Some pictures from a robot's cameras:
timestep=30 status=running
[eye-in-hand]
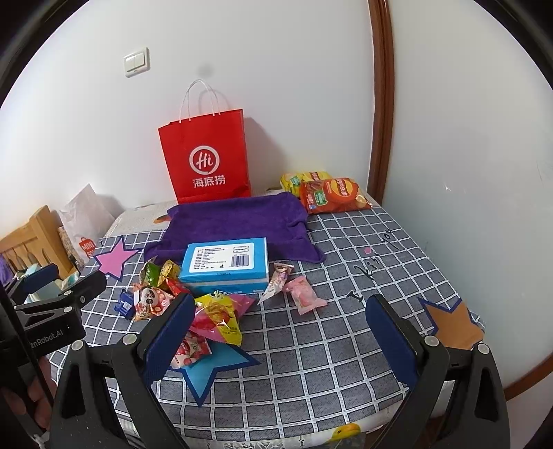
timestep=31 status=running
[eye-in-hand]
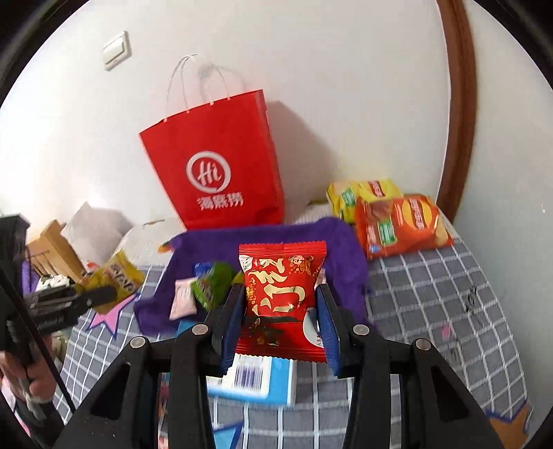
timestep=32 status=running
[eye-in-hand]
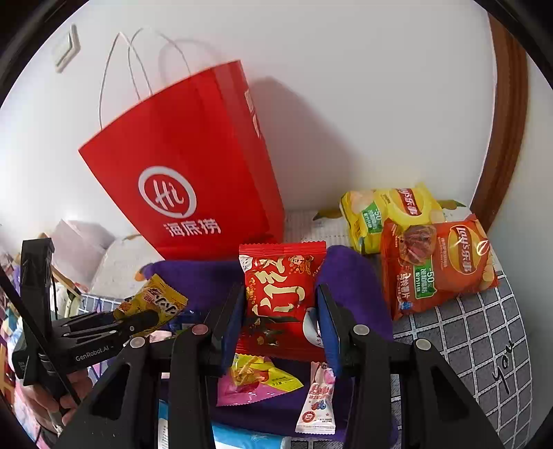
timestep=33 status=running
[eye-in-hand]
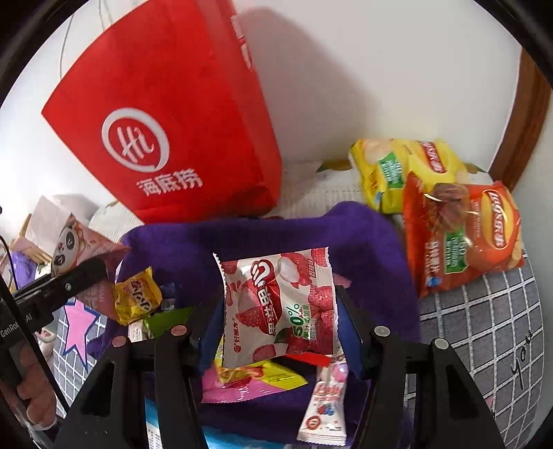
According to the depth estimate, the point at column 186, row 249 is 24.6 cm from the camera.
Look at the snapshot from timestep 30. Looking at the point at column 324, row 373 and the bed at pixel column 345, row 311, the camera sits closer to the point at column 324, row 373.
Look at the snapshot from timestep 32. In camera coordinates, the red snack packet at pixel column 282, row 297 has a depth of 10.9 cm.
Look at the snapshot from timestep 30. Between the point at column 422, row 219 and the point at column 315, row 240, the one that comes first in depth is the point at column 315, row 240.
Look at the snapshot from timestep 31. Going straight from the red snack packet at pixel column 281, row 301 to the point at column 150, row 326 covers 30.5 cm.
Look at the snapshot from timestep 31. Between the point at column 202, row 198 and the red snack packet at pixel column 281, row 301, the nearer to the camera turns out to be the red snack packet at pixel column 281, row 301.
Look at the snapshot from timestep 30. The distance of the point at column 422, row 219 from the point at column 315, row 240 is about 38.5 cm.
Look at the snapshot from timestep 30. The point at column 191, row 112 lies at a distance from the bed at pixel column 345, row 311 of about 66.3 cm.
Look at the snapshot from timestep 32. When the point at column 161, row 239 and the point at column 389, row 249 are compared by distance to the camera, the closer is the point at column 389, row 249.
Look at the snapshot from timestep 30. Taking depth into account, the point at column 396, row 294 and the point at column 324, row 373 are 19.5 cm apart.
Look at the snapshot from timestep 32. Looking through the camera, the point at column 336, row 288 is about 25.0 cm away.
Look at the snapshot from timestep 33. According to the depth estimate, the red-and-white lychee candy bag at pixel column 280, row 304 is 10.3 cm from the camera.
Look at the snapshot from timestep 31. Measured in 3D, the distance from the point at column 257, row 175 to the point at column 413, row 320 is 34.3 cm.
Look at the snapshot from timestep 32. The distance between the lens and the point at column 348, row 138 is 29.7 cm.
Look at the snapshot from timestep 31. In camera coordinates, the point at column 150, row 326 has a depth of 28.6 cm.
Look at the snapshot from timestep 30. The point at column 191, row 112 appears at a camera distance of 53.2 cm.
